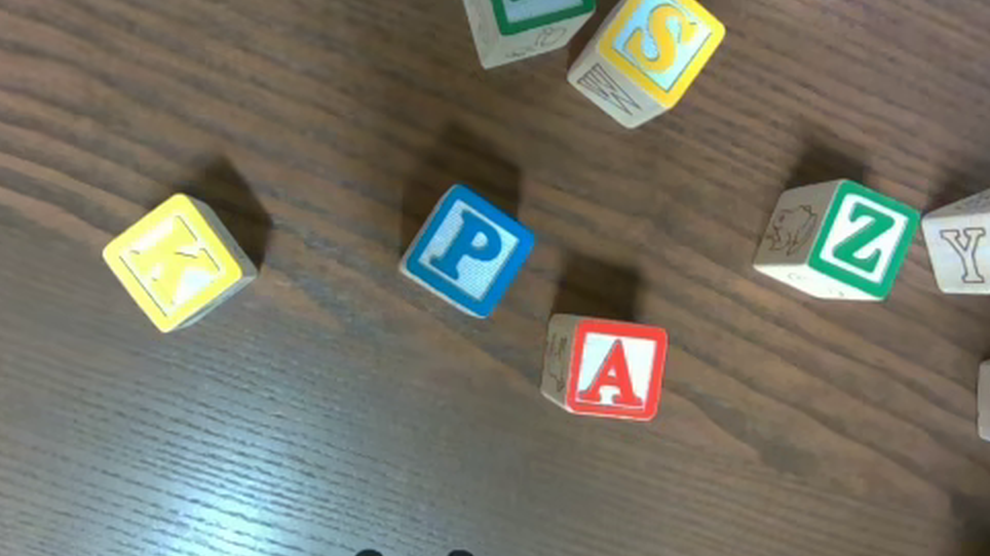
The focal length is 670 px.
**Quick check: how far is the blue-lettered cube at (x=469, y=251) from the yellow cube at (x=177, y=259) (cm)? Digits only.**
8.5

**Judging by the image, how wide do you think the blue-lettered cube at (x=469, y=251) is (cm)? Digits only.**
3.1

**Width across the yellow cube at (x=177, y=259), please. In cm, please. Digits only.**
3.3

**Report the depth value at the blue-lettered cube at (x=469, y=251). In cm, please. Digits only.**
19.8

